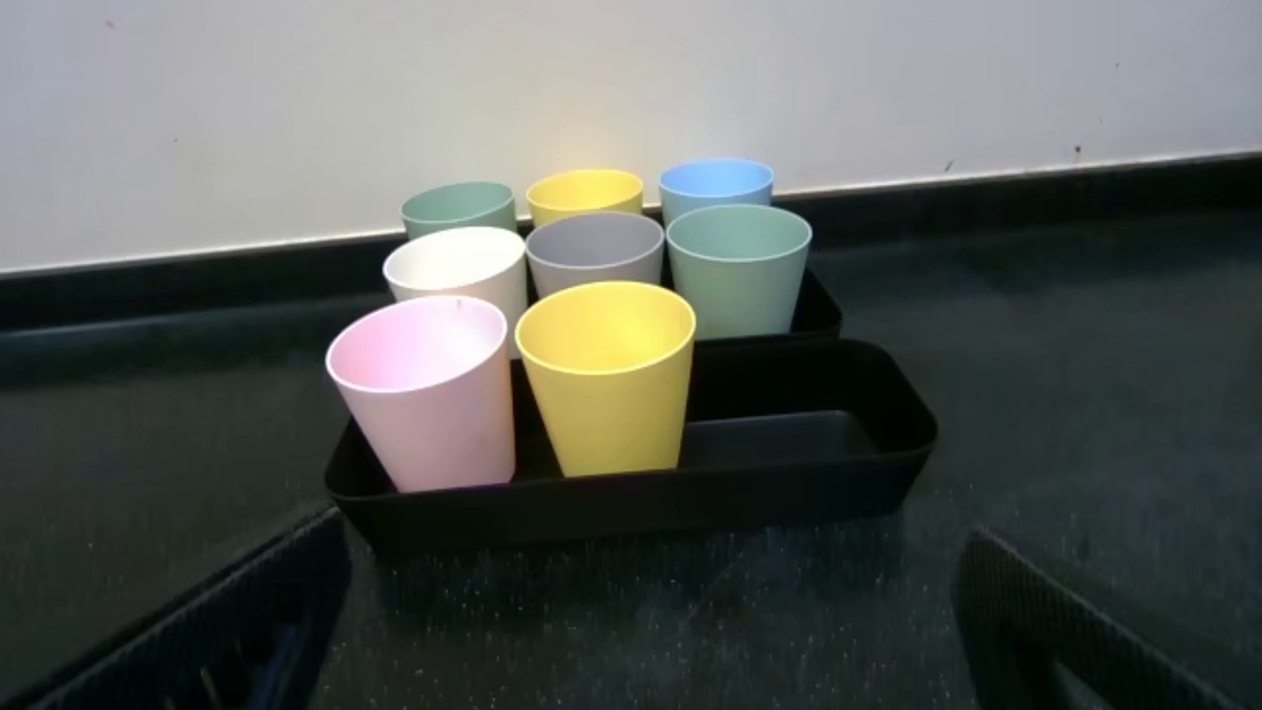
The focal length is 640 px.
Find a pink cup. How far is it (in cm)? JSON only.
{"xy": [419, 355], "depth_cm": 31.2}
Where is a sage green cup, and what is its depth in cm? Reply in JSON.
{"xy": [716, 273], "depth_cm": 32.3}
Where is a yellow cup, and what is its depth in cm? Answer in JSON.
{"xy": [606, 334], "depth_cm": 31.2}
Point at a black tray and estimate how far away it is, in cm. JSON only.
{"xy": [813, 426], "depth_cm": 33.4}
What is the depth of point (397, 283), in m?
0.329
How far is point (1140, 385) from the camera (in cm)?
34.1
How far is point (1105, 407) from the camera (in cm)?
32.9
